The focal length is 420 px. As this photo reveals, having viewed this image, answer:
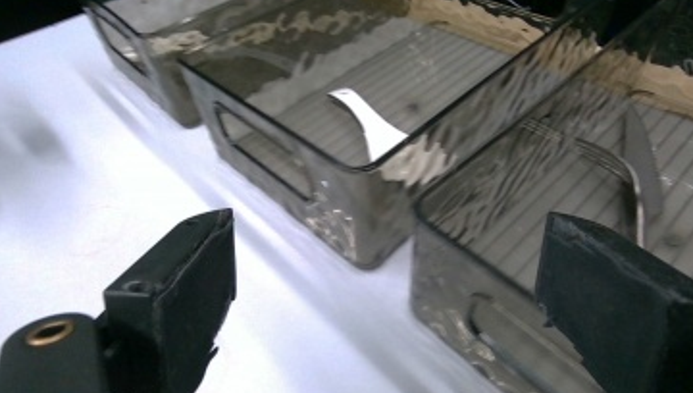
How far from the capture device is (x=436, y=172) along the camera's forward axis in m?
0.215

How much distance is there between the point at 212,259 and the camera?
8.0 cm

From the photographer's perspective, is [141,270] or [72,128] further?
[72,128]

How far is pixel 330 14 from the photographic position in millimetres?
324

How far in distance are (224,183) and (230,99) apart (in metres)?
0.079

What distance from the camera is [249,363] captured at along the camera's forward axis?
0.638ft

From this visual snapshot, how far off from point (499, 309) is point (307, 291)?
0.346 ft

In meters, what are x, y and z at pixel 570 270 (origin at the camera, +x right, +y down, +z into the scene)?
(0.046, 0.015, 0.085)

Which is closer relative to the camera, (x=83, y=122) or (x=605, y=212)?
(x=605, y=212)

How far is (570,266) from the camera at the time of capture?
0.278 ft

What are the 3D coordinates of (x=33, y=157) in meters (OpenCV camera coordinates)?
(-0.237, -0.030, 0.314)

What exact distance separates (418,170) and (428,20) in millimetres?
256

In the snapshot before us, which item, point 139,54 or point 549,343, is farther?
point 139,54

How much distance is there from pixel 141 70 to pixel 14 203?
0.129 meters

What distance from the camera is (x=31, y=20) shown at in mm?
516

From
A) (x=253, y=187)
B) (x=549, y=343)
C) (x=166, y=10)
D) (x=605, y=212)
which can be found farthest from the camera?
(x=166, y=10)

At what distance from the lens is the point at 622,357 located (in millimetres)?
71

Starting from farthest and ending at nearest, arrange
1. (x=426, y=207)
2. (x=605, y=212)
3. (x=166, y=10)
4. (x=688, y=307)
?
1. (x=166, y=10)
2. (x=605, y=212)
3. (x=426, y=207)
4. (x=688, y=307)

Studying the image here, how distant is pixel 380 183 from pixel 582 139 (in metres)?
0.171

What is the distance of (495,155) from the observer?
0.183 metres

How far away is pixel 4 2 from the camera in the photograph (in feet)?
1.636

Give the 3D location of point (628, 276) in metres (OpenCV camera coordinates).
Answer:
(0.047, 0.013, 0.069)

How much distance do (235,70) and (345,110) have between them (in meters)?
0.083
